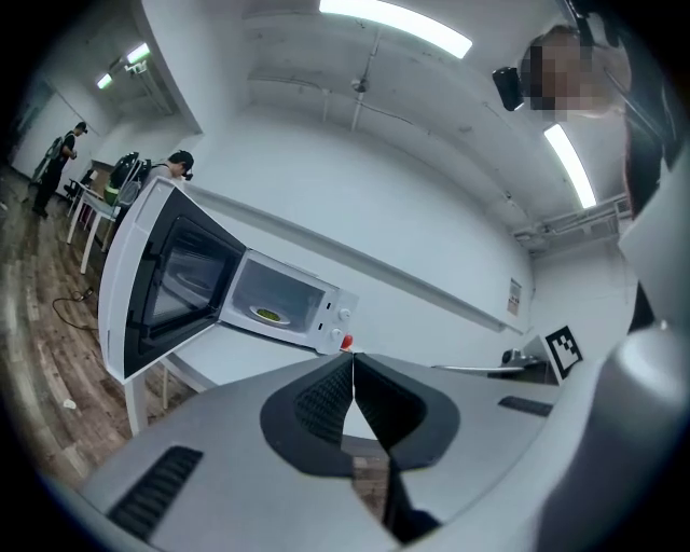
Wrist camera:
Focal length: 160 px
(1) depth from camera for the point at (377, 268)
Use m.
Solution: 1.65m
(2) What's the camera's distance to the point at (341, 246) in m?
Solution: 1.56m
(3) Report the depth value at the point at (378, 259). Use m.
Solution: 1.56m
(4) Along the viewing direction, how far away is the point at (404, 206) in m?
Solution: 1.67m
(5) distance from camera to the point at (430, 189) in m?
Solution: 1.77m
